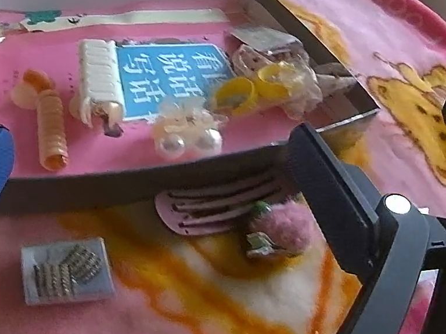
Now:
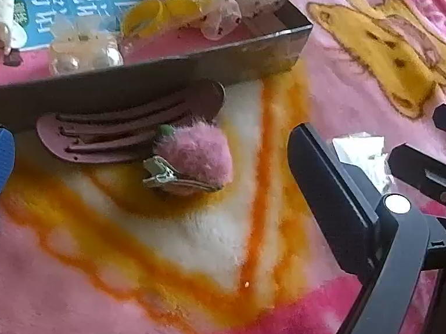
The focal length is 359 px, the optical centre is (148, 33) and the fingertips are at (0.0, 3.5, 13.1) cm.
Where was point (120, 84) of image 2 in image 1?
[222, 166]
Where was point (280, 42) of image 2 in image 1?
[353, 125]
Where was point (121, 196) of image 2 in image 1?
[218, 262]
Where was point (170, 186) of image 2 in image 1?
[267, 255]
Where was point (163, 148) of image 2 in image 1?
[263, 224]
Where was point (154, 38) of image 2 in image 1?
[245, 116]
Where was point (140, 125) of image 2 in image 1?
[236, 201]
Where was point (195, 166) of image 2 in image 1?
[288, 239]
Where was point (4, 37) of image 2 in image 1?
[111, 113]
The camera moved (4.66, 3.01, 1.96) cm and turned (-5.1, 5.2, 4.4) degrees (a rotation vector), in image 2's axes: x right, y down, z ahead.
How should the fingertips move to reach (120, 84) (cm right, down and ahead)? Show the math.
Match in image 1: (222, 166)
Lens distortion: too large to triangulate
Estimated depth ≈ 18.4 cm
Right of the camera = (x - centre x) × depth / focal length = (120 - 148) × 18.4 / 359 = -1.4 cm
Down from the camera = (y - centre y) × depth / focal length = (84 - 33) × 18.4 / 359 = 2.6 cm
From the fingertips = (right, down, depth) - fingertips = (-1.4, 2.6, 18.4) - (0.0, 3.5, 13.1) = (-1.4, -0.9, 5.3) cm
Would closing now pinch that exact spot? no
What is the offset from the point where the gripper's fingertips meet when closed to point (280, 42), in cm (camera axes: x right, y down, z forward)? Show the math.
Match in image 1: (353, 125)
Lens distortion: too large to triangulate
Estimated depth ≈ 22.5 cm
Right of the camera ≈ 8.7 cm
Down from the camera ≈ 0.6 cm
From the fingertips = (right, down, depth) - fingertips = (8.7, 0.6, 22.5) - (0.0, 3.5, 13.1) = (8.7, -2.9, 9.4) cm
Would closing now pinch that exact spot? no
